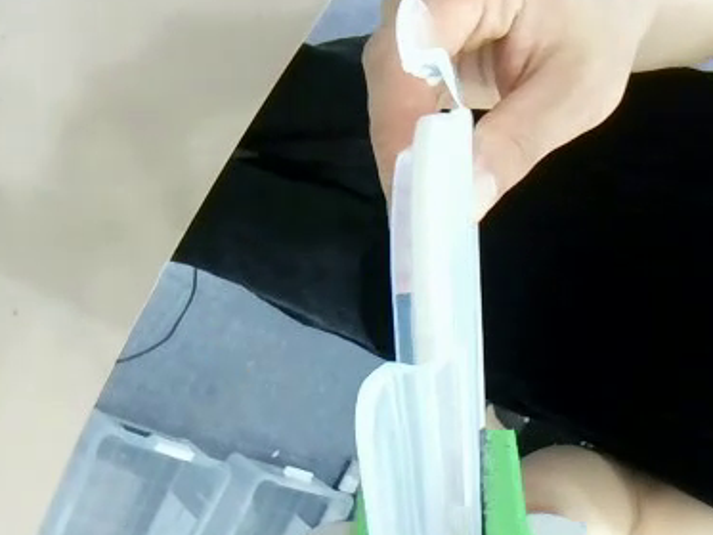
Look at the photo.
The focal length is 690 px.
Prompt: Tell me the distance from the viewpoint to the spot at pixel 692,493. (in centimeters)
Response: 38.1 centimeters

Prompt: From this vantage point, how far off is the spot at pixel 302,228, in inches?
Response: 26.5 inches

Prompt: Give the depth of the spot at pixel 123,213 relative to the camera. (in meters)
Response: 0.512 meters

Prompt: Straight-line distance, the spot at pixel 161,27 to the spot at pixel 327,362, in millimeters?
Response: 1504 millimeters

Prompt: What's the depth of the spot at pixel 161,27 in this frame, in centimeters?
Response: 48.8 centimeters

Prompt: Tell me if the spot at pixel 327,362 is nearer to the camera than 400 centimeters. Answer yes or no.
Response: Yes

